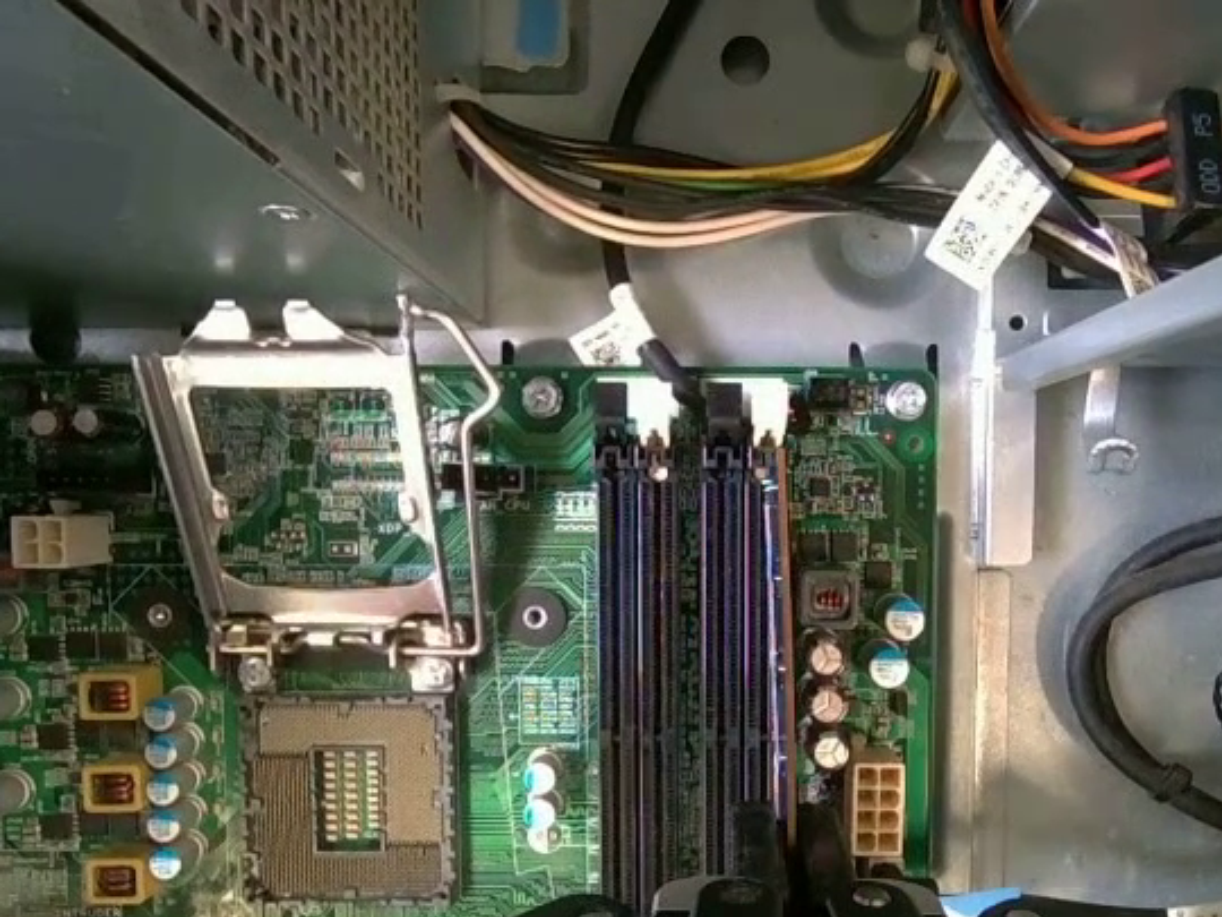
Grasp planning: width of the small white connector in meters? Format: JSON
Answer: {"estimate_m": 0.011}
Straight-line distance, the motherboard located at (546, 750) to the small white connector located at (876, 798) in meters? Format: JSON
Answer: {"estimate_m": 0.066}
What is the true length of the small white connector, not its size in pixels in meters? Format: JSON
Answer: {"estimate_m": 0.021}
